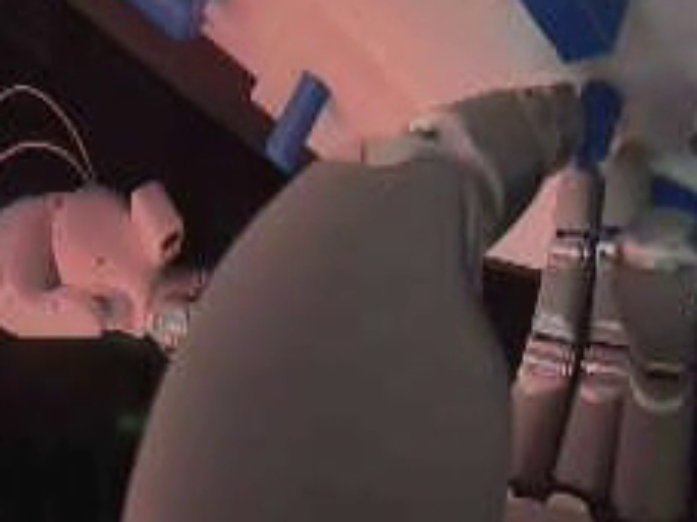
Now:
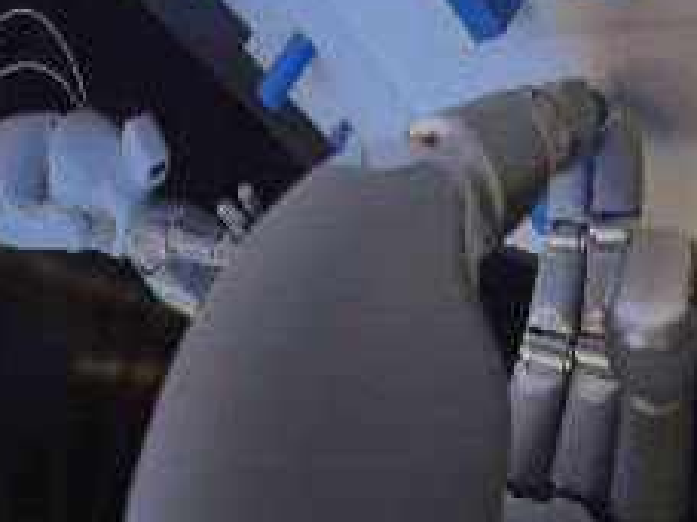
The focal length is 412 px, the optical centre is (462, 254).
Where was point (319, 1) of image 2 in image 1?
[330, 32]
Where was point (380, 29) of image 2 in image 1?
[411, 55]
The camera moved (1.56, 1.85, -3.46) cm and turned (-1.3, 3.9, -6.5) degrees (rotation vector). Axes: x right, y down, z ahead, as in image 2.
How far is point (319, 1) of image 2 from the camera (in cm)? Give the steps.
Same point in image 1: (330, 32)
Lens distortion: too large to triangulate
Depth ≈ 18.6 cm
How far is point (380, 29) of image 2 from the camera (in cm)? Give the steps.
Same point in image 1: (411, 55)
Lens distortion: too large to triangulate
Depth ≈ 17.6 cm
